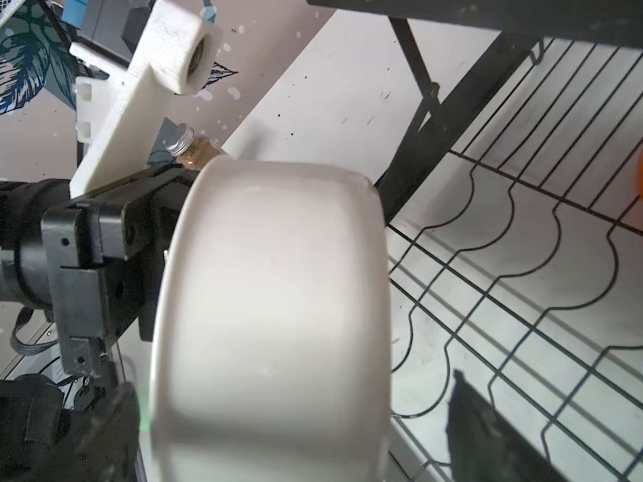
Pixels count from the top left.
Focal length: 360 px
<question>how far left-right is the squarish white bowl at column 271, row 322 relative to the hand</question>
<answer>4 mm left</answer>
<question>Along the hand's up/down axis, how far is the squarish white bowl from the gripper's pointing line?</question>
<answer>26 mm up</answer>
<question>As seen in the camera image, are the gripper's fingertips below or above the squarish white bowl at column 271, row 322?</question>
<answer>below</answer>
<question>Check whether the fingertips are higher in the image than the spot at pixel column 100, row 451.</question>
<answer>yes</answer>
